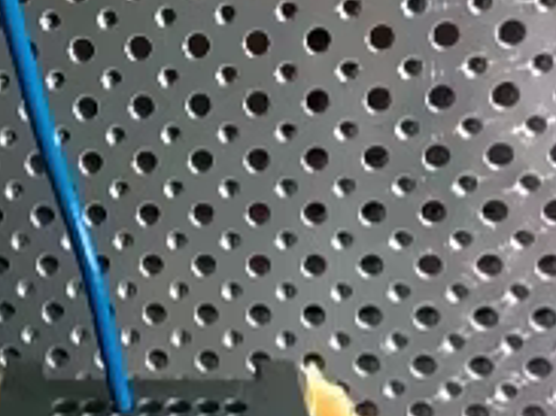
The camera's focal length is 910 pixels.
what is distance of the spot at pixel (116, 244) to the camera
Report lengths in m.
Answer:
0.338 m.
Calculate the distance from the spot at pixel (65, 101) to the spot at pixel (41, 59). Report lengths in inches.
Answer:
0.7 in.
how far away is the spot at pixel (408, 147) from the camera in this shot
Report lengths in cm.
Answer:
32.5 cm.
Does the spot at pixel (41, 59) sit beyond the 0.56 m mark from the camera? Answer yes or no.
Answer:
No.
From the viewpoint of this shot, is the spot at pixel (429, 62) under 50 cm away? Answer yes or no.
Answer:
Yes.
